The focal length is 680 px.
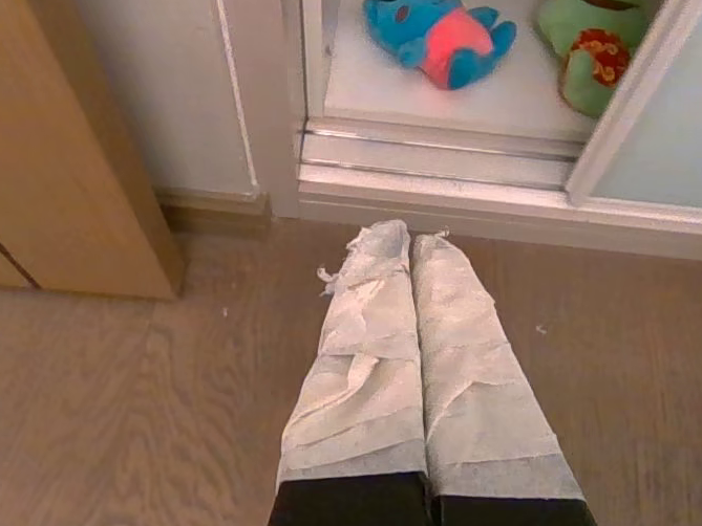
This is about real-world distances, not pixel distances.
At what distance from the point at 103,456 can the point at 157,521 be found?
9.3 cm

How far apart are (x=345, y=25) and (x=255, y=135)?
280 millimetres

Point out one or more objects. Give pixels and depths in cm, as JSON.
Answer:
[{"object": "green frog toy", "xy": [592, 37], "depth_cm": 79.7}, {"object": "blue toy", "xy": [437, 31], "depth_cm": 78.9}]

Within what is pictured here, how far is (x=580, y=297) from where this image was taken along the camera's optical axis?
2.691 feet

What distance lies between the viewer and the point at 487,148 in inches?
32.54

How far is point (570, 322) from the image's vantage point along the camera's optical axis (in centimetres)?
80.6

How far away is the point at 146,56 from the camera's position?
0.59m

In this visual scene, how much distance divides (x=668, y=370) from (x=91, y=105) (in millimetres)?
669

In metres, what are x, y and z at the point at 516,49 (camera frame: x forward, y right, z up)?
(0.874, 0.209, 0.271)

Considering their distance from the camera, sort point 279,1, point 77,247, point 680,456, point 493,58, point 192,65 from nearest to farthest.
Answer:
point 279,1 < point 192,65 < point 77,247 < point 680,456 < point 493,58

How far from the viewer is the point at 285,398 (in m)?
0.75

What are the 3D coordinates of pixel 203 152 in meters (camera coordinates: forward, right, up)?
(0.716, -0.157, 0.116)

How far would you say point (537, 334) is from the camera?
79.6cm

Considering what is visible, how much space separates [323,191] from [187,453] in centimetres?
33.4

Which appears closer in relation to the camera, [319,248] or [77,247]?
[77,247]

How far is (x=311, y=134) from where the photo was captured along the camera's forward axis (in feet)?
2.71

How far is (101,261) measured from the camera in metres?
0.69

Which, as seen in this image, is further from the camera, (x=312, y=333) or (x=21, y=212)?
(x=312, y=333)
